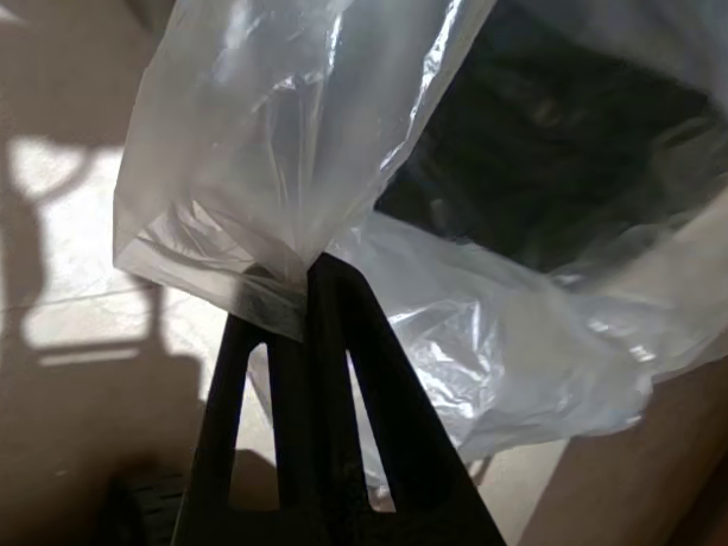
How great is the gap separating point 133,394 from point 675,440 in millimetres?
859

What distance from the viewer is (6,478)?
22.96 inches

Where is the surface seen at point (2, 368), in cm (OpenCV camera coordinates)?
(-26.8, 7.0, 52.7)

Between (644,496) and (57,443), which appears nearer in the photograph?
(57,443)

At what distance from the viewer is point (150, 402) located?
2.041 ft

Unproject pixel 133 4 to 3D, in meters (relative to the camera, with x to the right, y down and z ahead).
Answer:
(-0.137, -0.159, 0.444)

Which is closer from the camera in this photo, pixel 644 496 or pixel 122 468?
pixel 122 468

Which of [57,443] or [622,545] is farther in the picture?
[622,545]

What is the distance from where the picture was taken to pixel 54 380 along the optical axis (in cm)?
55.6

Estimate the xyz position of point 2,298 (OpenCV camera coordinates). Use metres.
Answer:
(-0.251, 0.017, 0.497)

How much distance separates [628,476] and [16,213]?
976 millimetres

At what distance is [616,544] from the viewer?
129.4cm

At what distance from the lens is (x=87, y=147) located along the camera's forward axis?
1.561 feet

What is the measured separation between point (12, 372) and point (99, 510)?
18.9 cm

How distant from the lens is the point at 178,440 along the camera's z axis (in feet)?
2.17

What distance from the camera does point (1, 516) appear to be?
602mm

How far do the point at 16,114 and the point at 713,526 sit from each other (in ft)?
4.11

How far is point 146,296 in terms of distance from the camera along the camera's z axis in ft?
1.85

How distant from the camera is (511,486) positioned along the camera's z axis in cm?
102.2

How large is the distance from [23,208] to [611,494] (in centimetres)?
97.4

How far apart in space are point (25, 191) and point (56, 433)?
0.22m
